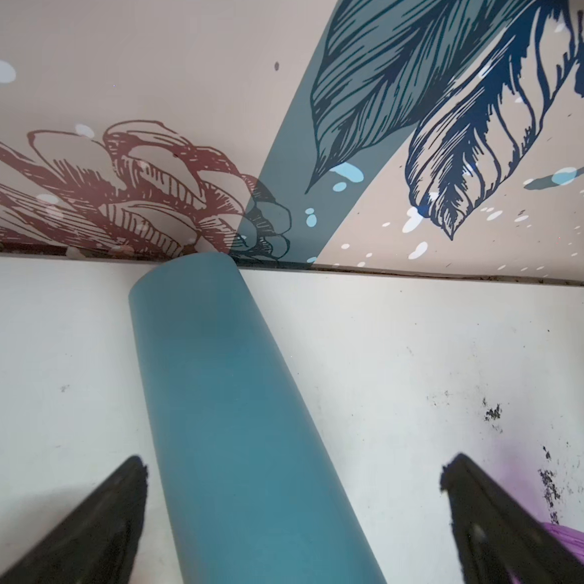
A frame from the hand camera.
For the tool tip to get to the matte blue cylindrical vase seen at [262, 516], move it 0.5 inches left, 2.5 inches down and 1.0 inches forward.
